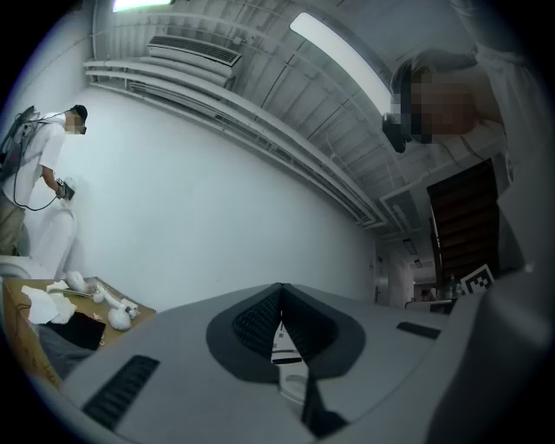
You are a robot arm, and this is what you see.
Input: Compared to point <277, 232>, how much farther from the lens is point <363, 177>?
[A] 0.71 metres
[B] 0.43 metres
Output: [B]
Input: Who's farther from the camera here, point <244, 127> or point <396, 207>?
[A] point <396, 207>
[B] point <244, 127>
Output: [A]
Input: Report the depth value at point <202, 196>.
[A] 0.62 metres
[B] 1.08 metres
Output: [B]
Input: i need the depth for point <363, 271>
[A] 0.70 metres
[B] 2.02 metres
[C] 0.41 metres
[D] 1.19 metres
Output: [B]
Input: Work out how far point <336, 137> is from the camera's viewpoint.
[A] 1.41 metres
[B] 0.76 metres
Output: [A]
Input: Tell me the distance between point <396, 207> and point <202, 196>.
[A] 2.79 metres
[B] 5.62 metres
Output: [A]
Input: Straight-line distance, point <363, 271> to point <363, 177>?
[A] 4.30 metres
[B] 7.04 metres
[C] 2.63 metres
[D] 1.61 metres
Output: [D]
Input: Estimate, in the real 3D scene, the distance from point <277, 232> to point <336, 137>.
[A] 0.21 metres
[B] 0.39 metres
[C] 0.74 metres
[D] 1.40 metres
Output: [D]
